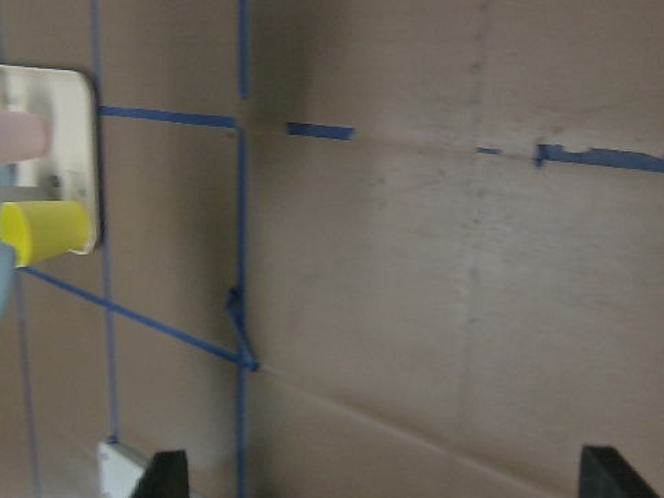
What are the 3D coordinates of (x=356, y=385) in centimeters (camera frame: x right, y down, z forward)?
(2.2, 11.9, 55.6)

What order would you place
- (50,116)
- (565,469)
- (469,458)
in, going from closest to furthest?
(565,469), (469,458), (50,116)

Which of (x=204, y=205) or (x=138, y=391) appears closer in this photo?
(x=204, y=205)

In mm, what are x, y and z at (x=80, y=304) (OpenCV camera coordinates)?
(-330, 73, 839)

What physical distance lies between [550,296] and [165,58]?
0.434 metres

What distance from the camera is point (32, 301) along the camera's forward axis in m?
0.928

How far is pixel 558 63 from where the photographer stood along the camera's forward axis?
15.36 inches

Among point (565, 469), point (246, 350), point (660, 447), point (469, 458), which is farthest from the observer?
point (246, 350)

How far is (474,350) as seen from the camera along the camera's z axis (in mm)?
472

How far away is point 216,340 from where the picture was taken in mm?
669

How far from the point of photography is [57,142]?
793 mm

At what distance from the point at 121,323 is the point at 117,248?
0.096m

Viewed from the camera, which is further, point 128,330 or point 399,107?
point 128,330

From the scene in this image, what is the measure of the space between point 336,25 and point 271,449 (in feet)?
1.354

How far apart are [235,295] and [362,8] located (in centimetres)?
30.2

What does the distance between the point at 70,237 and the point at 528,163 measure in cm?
55.5

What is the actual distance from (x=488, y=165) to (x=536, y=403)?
0.561 feet

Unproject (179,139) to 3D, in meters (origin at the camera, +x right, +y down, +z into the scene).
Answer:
(-0.154, -0.111, 0.641)

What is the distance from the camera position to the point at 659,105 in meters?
0.360

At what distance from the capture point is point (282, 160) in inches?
21.90

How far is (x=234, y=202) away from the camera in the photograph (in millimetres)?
608

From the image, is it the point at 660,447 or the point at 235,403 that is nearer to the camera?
the point at 660,447

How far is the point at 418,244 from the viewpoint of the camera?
19.05 inches
